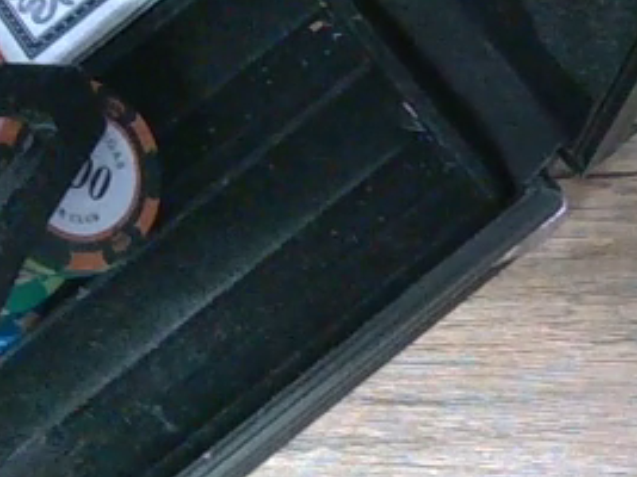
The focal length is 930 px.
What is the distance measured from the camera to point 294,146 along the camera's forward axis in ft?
0.757

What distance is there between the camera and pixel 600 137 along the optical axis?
0.170m

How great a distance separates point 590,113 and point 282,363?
0.318 feet

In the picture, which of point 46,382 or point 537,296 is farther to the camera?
point 46,382

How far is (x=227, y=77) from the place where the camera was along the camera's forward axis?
0.244 metres

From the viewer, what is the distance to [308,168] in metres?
0.230

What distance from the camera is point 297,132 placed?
23.0 centimetres

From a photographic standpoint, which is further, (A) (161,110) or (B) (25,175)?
(A) (161,110)

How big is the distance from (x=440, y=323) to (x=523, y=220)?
44mm

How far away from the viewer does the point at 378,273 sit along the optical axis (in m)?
0.221

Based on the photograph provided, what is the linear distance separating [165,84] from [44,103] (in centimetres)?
5.7

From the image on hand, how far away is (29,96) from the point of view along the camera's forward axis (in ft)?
0.614

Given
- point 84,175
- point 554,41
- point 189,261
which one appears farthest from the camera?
point 189,261

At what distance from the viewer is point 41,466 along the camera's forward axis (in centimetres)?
9.8

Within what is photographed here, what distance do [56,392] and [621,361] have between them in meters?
0.135

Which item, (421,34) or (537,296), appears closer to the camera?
(421,34)

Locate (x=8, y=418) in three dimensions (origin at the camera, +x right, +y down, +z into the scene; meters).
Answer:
(-0.073, 0.043, 0.245)

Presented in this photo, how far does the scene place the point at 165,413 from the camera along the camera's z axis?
0.766ft

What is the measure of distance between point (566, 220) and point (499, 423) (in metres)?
0.050

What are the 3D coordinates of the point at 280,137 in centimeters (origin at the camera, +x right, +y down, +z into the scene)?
(-0.8, -2.3, 21.8)

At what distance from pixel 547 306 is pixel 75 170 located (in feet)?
0.353

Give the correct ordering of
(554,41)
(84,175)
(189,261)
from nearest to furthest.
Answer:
(554,41) → (84,175) → (189,261)

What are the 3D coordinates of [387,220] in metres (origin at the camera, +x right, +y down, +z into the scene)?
(0.017, -0.004, 0.224)
